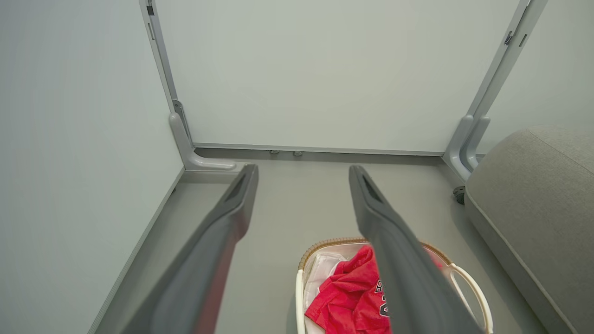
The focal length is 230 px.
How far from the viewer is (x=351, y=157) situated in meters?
0.912

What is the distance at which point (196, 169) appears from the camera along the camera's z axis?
0.686m

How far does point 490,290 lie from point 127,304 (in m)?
0.828

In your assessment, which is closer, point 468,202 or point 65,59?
point 65,59

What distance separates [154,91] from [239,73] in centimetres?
23.2

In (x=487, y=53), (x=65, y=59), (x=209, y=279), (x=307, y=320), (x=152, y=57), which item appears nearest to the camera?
(x=209, y=279)

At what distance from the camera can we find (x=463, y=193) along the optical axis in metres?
0.722

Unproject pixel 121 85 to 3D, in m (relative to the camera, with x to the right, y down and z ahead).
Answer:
(-0.327, -0.137, 0.412)

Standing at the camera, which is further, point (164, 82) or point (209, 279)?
point (164, 82)

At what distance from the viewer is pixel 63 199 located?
0.305m

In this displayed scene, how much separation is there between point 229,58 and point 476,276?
865 mm

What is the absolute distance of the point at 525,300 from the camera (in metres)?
0.501

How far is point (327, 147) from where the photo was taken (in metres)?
0.817

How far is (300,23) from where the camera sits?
585 millimetres

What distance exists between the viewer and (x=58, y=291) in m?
0.295

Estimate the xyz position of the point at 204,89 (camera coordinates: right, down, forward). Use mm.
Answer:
(-276, -209, 678)

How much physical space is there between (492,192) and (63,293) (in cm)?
85.8

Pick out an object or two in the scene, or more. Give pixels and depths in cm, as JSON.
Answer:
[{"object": "clothing", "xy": [350, 297], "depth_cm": 41.4}]
